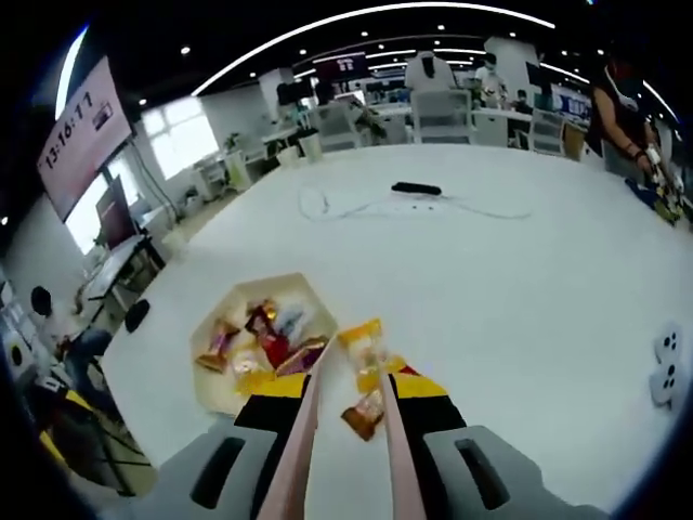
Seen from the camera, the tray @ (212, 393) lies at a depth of 0.217 m.
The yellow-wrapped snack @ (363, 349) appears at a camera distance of 0.223 m.
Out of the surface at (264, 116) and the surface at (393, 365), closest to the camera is the surface at (393, 365).
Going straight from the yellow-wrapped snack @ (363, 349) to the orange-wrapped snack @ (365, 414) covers 0.067 m.
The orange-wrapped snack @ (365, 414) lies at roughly 0.180 m from the camera.
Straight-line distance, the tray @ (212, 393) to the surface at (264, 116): 6.620 m.
